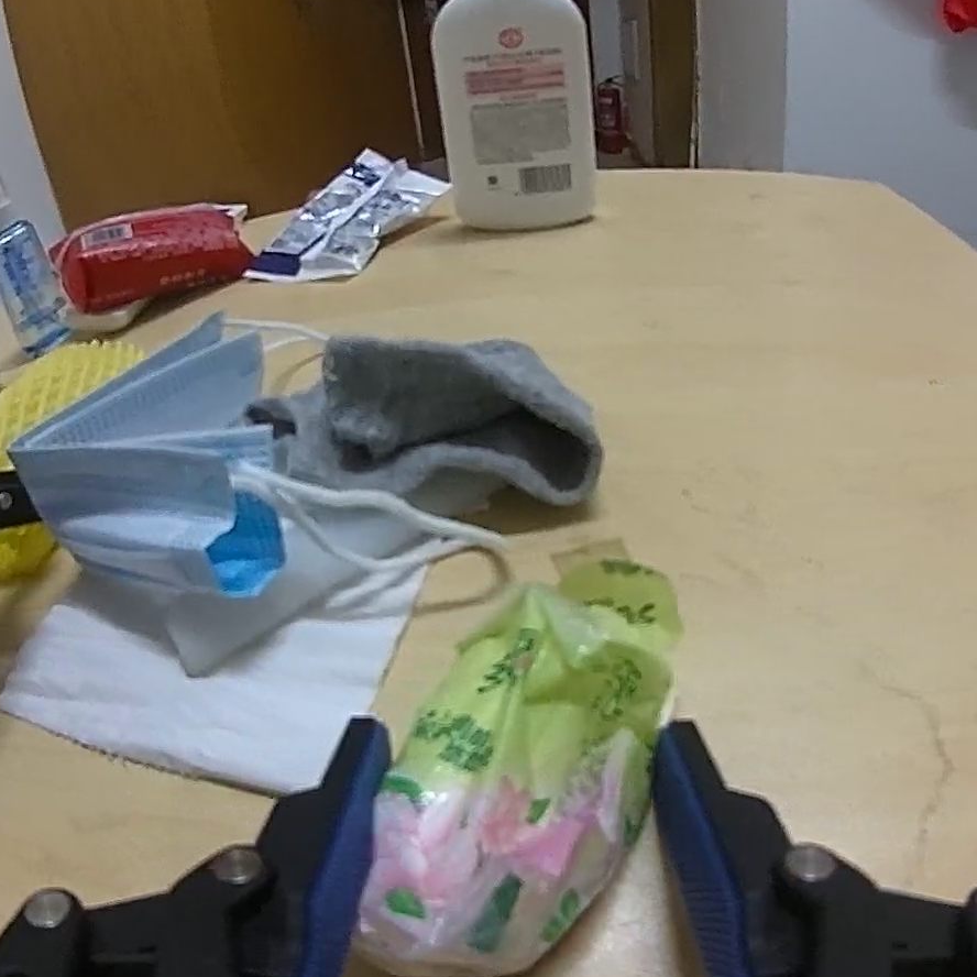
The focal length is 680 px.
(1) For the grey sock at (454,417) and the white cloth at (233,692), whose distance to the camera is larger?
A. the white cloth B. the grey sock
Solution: B.
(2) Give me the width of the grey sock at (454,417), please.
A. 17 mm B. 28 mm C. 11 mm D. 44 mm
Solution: D.
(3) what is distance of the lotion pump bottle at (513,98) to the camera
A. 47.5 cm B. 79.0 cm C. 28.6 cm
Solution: C.
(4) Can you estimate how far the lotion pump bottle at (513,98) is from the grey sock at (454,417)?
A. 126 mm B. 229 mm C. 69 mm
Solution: B.
